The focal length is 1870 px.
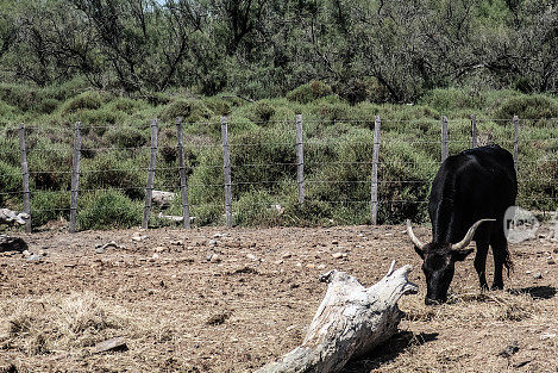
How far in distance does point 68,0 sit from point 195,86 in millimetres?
7335

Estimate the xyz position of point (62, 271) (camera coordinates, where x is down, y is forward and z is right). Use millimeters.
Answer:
(1081, 23877, -2772)

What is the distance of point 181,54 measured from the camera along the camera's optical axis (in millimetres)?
66635

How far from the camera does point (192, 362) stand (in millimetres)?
16103

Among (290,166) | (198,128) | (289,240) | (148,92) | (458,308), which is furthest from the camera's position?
(148,92)

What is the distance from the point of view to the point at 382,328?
15.9 meters

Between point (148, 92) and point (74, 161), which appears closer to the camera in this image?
point (74, 161)

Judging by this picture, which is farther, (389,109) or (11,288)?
(389,109)

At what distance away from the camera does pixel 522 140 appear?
130 feet

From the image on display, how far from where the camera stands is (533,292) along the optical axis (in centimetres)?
2098

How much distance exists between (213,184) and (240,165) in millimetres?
628

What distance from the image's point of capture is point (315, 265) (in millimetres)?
23872

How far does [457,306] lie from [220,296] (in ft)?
10.6

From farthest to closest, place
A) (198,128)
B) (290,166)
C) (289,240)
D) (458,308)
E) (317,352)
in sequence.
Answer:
1. (198,128)
2. (290,166)
3. (289,240)
4. (458,308)
5. (317,352)

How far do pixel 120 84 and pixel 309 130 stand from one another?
21.1 m

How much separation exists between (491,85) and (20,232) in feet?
105

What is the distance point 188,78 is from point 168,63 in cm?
113

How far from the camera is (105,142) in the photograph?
146ft

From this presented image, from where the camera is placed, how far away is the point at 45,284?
22297 millimetres

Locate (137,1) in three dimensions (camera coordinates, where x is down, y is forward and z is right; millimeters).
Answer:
(-6876, 69754, -5280)

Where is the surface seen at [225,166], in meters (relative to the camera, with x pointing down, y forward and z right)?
(-0.35, 32.24, -0.92)

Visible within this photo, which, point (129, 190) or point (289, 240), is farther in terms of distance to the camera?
point (129, 190)

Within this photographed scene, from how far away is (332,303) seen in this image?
51.6 ft
